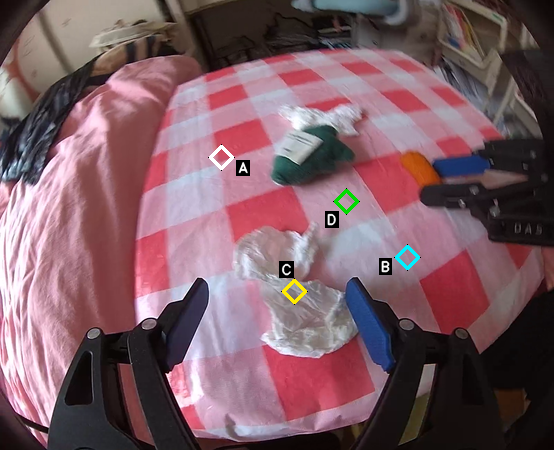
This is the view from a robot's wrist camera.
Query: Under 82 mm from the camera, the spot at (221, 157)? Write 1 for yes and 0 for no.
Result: 0
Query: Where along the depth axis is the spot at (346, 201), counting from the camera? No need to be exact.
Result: 157 mm
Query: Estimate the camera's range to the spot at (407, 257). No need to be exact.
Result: 129 mm
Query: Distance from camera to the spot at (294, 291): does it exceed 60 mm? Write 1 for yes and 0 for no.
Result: 1
